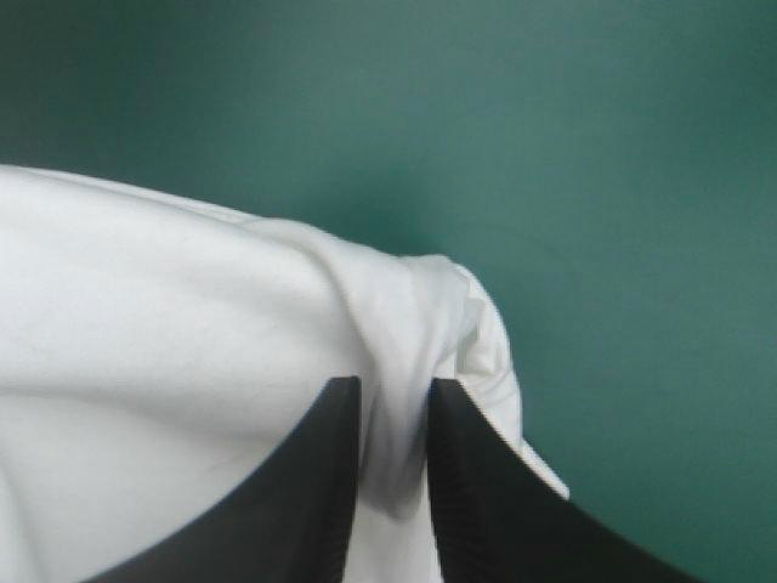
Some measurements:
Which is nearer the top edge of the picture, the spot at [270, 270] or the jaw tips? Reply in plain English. The spot at [270, 270] is nearer the top of the picture than the jaw tips.
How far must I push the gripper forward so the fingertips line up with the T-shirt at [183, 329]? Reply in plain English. Measured along the approach axis, the fingertips are short of the T-shirt at [183, 329] by 1.0 in.
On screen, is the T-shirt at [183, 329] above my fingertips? Yes.
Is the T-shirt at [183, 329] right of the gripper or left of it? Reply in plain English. Relative to the end effector, the T-shirt at [183, 329] falls on the left.
